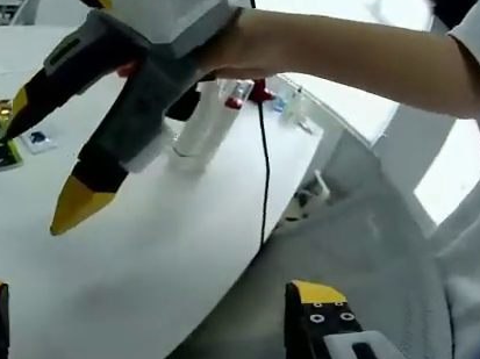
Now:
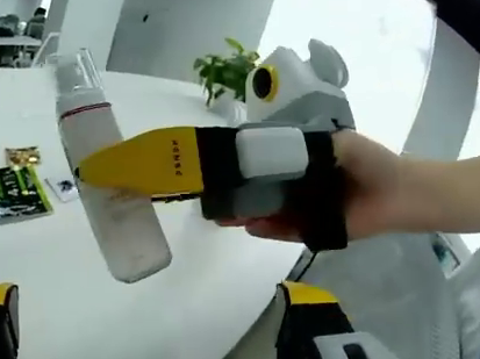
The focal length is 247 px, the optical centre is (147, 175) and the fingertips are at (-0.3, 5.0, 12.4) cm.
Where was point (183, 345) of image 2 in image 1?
[161, 310]
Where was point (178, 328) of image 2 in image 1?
[156, 288]
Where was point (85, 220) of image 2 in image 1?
[57, 171]
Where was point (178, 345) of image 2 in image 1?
[157, 310]
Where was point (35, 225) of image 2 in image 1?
[4, 178]
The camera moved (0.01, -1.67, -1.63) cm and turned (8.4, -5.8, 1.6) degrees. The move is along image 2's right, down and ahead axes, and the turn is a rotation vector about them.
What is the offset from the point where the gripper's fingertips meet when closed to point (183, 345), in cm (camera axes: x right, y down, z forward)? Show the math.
Same point in image 1: (161, 310)
Lens distortion: too large to triangulate
Estimated depth ≈ 20.0 cm
Right of the camera ≈ 3.5 cm
Down from the camera ≈ 16.9 cm
From the fingertips = (right, down, depth) - fingertips = (3.5, 16.9, 20.0) - (-0.3, 5.0, 12.4) = (3.8, 11.9, 7.6) cm
Between the fingers? no
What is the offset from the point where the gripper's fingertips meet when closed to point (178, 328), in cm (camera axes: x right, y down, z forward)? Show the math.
Same point in image 1: (156, 288)
Lens distortion: too large to triangulate
Estimated depth ≈ 21.7 cm
Right of the camera ≈ 3.1 cm
Down from the camera ≈ 15.7 cm
From the fingertips = (right, down, depth) - fingertips = (3.1, 15.7, 21.7) - (-0.3, 5.0, 12.4) = (3.4, 10.7, 9.3) cm
Between the fingers? no
